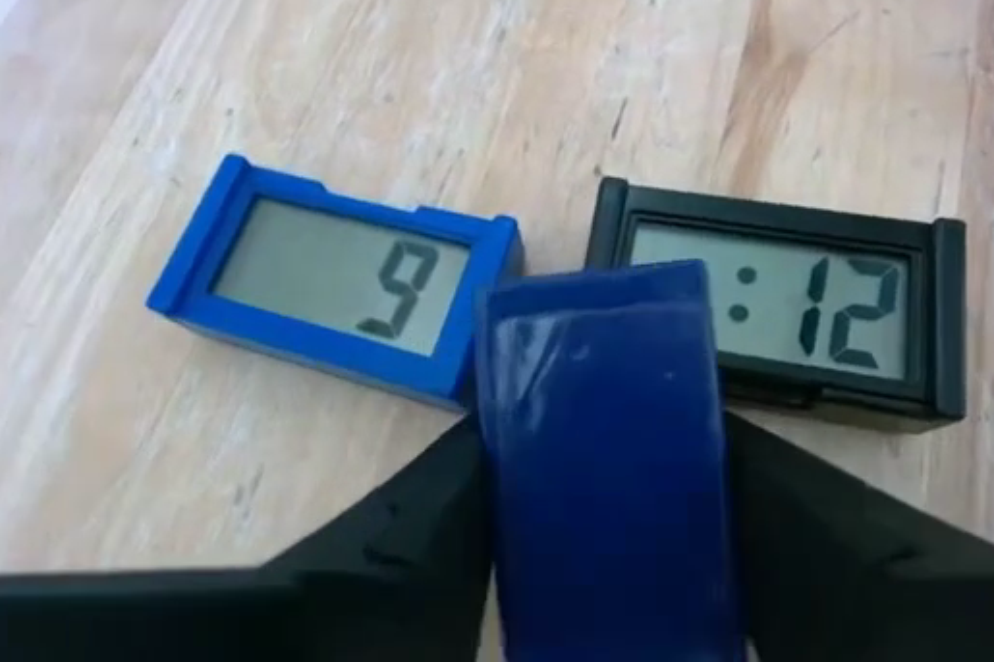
In a coordinate system for this image where y increases upward, would the dark blue block at (599, 400) get a higher y value than the grey display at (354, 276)?

no

Is it false that the black clock sits left of the photo's centre?

yes

Which side of the black clock would you tap to send it toward the middle of the picture, right or left?

right

Which sideways nudge to the dark blue block at (599, 400) is the risky one with the grey display nearby, left or right from the camera's view?

left

